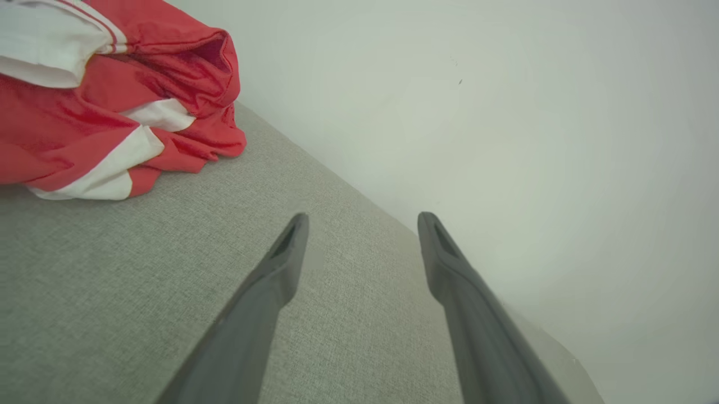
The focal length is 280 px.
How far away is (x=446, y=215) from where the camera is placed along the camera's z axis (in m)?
0.64

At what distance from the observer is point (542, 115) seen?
52.6cm

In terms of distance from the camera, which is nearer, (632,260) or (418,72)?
(418,72)

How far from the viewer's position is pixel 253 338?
6.3 cm

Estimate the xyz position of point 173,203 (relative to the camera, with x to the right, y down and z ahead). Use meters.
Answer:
(-0.149, -0.008, 0.212)

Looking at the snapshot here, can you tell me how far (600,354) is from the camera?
0.79 metres

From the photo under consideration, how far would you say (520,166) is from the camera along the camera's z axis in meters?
0.57

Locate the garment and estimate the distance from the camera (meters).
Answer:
(107,106), 0.193 meters

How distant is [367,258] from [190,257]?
0.611ft

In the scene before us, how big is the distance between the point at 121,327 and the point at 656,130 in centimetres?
85.2

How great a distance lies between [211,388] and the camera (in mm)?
51

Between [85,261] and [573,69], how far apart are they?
720mm

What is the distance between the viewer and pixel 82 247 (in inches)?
6.15

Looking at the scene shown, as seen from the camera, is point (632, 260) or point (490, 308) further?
point (632, 260)

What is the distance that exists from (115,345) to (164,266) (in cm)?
5.3

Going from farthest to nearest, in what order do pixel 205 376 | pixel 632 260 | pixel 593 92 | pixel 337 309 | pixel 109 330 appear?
pixel 632 260 > pixel 593 92 > pixel 337 309 > pixel 109 330 > pixel 205 376

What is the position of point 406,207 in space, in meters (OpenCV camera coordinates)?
(0.108, -0.015, 0.638)

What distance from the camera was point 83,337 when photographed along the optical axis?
0.436 ft
